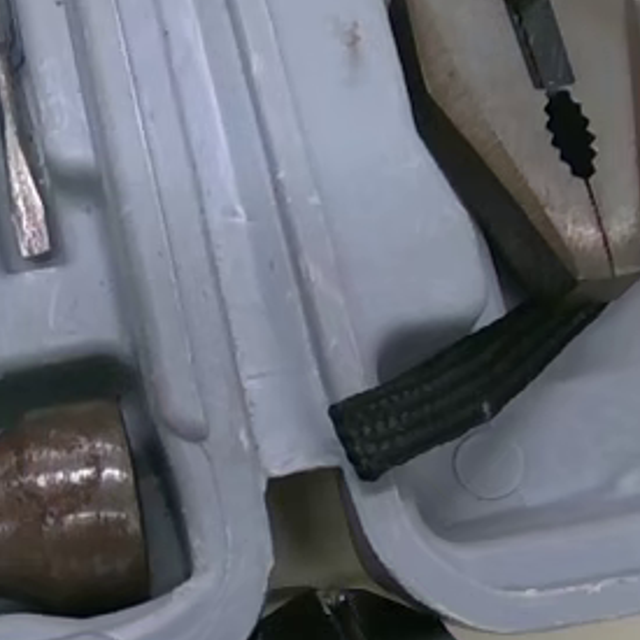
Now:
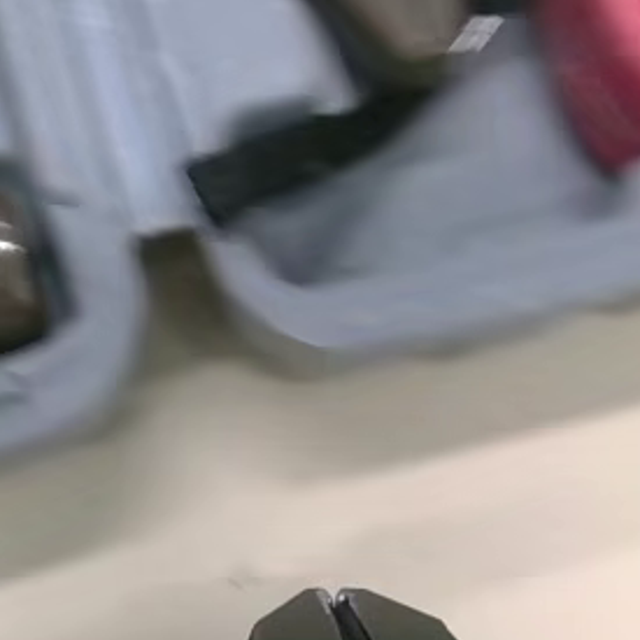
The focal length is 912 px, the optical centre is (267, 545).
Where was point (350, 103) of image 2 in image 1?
[502, 313]
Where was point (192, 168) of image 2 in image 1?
[335, 408]
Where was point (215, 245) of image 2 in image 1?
[357, 494]
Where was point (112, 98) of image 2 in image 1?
[247, 313]
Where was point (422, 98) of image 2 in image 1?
[591, 318]
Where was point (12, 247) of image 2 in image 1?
[122, 477]
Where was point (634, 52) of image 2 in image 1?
out of view
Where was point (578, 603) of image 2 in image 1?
out of view
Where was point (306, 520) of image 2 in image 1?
out of view
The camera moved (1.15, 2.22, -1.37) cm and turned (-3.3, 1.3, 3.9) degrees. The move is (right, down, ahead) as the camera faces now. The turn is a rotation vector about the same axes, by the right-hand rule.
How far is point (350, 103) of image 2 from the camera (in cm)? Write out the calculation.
Same point in image 1: (502, 313)
Lens distortion: small
Without the rotation = (502, 313) rotated by (3.3, -1.3, -3.9) degrees = (466, 243)
Shift in y = 243 - 103 = 140 px
Pixels from centre = 243 - 545 = -302 px
Depth = (focal length * move down - pixels from centre * move ahead) / shift = (912 * 2.22 - (-302) * (-1.37)) / 140 = (2024.64 - 413.74) / 140 = 1610.9 / 140 = 11.5 cm
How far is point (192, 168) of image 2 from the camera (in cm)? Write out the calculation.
Same point in image 1: (335, 408)
Lens distortion: small
Without the rotation = (335, 408) rotated by (3.3, -1.3, -3.9) degrees = (303, 350)
Shift in y = 350 - 168 = 182 px
Pixels from centre = 350 - 545 = -195 px
Depth = (focal length * move down - pixels from centre * move ahead) / shift = (912 * 2.22 - (-195) * (-1.37)) / 182 = (2024.64 - 267.15) / 182 = 1757.49 / 182 = 9.7 cm
